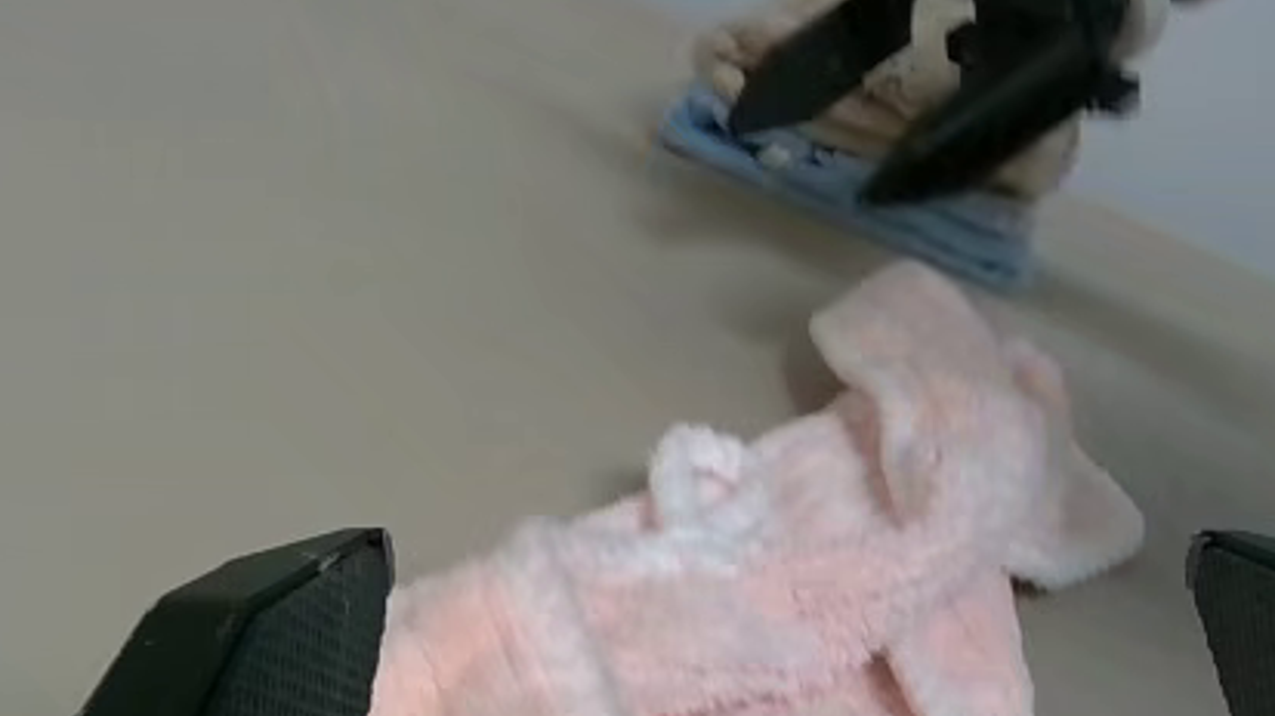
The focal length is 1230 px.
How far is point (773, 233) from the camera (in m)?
0.460
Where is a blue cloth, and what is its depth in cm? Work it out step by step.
Pixel: (977, 236)
Edge pixels: (664, 120), (1033, 255)
Apparent span = sqrt((1033 - 664)^2 + (255 - 120)^2) = 393 px
Physical span ≈ 16.3 cm
Distance = focal length * physical span / apparent span = 1230 * 16.3 / 393 = 51.0 cm
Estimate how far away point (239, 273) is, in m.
0.296
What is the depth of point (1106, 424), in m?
0.404
